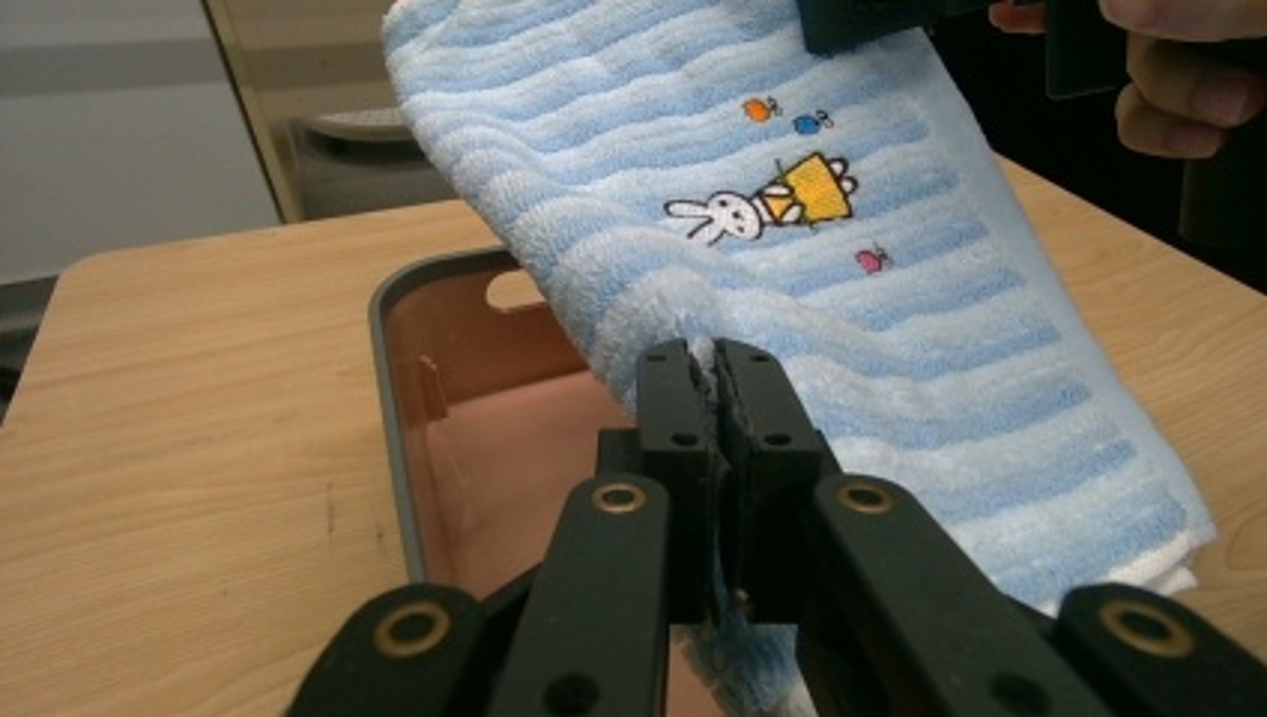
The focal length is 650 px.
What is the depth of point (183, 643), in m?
0.254
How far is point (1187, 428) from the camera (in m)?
0.370
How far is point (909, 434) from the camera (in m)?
0.154
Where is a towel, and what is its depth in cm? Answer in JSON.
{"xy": [733, 186], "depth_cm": 18.6}
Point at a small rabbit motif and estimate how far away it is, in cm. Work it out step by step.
Position in the image: (802, 198)
Opposite edges: (701, 217), (851, 179)
Span in pixels = √((851 − 701)² + (217 − 179)²) = 155 px
Actual span ≈ 4.6 cm
Distance from the camera = focal length × actual span ÷ span in pixels = 650 × 4.6 ÷ 155 = 19.3 cm
